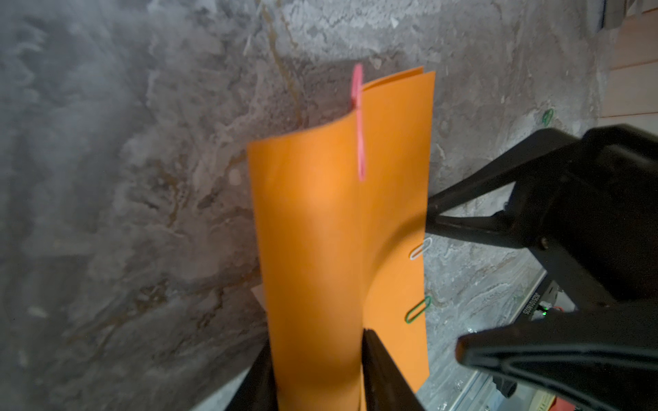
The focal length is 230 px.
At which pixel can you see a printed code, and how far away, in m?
[533, 302], 0.316 m

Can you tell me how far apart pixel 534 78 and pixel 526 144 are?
0.11 metres

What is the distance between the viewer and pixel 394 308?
136 millimetres

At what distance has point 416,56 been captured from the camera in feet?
0.37

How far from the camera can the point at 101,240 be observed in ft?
0.20

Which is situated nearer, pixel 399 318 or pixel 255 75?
pixel 255 75

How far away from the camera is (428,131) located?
0.392ft

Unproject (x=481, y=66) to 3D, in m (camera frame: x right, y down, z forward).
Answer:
(0.099, -0.084, 0.144)

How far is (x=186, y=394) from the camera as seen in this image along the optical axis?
8.2 centimetres

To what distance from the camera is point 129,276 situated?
66 millimetres

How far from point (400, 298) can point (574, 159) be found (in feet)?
0.37

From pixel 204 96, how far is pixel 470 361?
0.12m

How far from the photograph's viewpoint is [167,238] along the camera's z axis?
7.0cm

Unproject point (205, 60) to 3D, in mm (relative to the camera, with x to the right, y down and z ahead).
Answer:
(-34, -40, 67)

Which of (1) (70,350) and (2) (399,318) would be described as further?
(2) (399,318)

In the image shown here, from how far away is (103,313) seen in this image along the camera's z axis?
65 mm

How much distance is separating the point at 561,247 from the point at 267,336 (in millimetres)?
161

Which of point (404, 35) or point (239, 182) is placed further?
point (404, 35)
